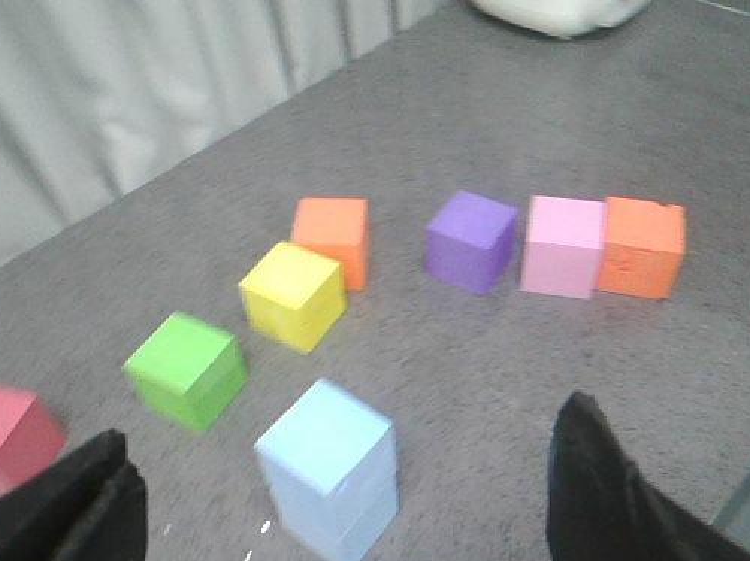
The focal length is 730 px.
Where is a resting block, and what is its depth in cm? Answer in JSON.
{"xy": [471, 237], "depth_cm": 62.5}
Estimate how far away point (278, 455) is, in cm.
43.1
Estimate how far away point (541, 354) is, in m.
0.61
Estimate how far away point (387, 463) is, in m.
0.47
